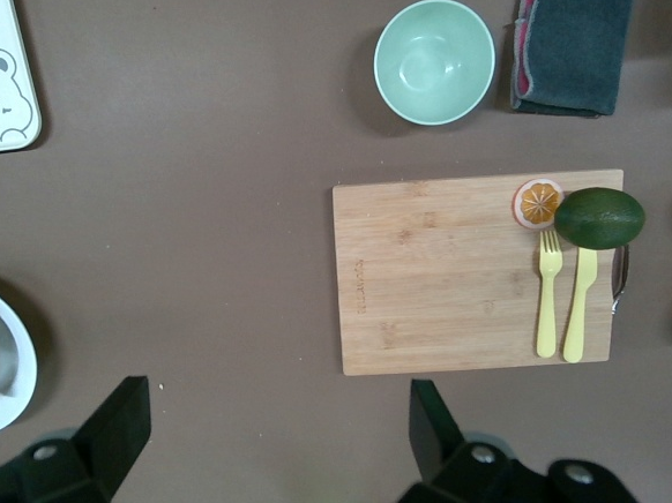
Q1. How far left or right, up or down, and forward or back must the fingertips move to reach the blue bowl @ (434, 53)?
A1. 0.143m right, 0.208m up, 0.334m forward

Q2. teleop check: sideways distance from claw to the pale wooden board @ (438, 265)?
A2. 0.160m right

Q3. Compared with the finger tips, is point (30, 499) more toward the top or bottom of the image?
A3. bottom

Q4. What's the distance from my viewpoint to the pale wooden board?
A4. 0.522m

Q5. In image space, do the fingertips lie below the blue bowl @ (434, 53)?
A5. yes

